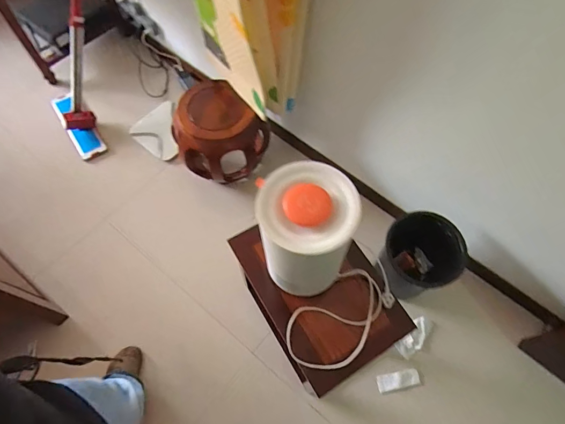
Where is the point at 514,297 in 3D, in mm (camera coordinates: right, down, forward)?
(853, 313, 1366)

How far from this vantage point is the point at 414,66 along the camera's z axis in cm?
127.5

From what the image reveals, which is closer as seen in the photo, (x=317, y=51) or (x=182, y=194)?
(x=317, y=51)

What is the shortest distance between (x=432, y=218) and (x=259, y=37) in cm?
78.4

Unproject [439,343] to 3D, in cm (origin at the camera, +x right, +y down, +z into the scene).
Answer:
(53.2, 44.5, 127.1)

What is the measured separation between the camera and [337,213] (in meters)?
0.708

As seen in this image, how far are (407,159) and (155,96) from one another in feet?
3.705

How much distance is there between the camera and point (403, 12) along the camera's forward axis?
112.6 cm

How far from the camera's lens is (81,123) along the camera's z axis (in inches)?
60.67

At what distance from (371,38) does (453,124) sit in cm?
45.1

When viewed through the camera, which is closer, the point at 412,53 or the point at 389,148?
the point at 412,53

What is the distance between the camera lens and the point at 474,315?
4.191 ft

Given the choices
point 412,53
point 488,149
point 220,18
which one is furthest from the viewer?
point 488,149

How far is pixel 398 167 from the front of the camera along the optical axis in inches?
57.92

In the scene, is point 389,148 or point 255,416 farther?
point 389,148

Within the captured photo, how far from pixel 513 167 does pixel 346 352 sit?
955 mm

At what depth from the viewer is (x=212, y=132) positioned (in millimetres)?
1281

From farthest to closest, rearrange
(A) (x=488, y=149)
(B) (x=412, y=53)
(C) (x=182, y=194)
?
1. (C) (x=182, y=194)
2. (A) (x=488, y=149)
3. (B) (x=412, y=53)

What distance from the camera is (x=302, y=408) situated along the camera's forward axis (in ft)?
4.055

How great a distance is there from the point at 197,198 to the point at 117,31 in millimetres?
794

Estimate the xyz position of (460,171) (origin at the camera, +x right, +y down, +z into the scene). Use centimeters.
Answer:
(68.0, -15.5, 143.0)

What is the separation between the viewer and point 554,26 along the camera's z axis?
42.70 inches

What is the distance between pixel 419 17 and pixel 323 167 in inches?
28.18
